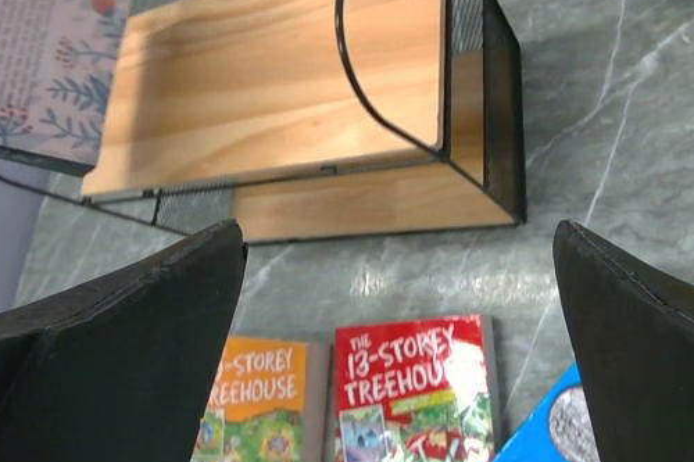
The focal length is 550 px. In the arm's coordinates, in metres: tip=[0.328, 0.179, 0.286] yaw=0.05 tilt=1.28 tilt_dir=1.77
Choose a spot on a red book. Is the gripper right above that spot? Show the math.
Red book: pixel (415, 393)
Where the gripper would land: (590, 322)
Gap right in the picture ≈ -0.125 m
Gap up in the picture ≈ -0.047 m
Picture right, in the arm's axes = (cos(yaw), sin(yaw)) = (cos(0.05), sin(0.05)) = (0.999, 0.050)
Picture up, in the arm's axes = (-sin(yaw), cos(yaw)) = (-0.050, 0.999)
Move = gap right × picture right + gap up × picture up = -0.125 × (0.999, 0.050) + (-0.047) × (-0.050, 0.999) = (-0.123, -0.053) m
Goal = tip + move = (0.328, 0.179) + (-0.123, -0.053) = (0.205, 0.126) m
Distance to move = √((-0.123)² + (-0.053)²) = 0.134 m
Lined up (within 0.02 m)? 0.134 ≥ 0.02, so no
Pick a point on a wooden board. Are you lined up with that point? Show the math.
Wooden board: pixel (231, 89)
Where the gripper would land: (590, 322)
Gap right in the picture ≈ -0.183 m
Gap up in the picture ≈ 0.142 m
Picture right, in the arm's axes = (cos(yaw), sin(yaw)) = (cos(0.05), sin(0.05)) = (0.999, 0.050)
Picture up, in the arm's axes = (-sin(yaw), cos(yaw)) = (-0.050, 0.999)
Move = gap right × picture right + gap up × picture up = -0.183 × (0.999, 0.050) + 0.142 × (-0.050, 0.999) = (-0.190, 0.133) m
Goal = tip + move = (0.328, 0.179) + (-0.190, 0.133) = (0.138, 0.312) m
Distance to move = √((-0.190)² + 0.133²) = 0.232 m
Lined up (within 0.02 m)? 0.232 ≥ 0.02, so no
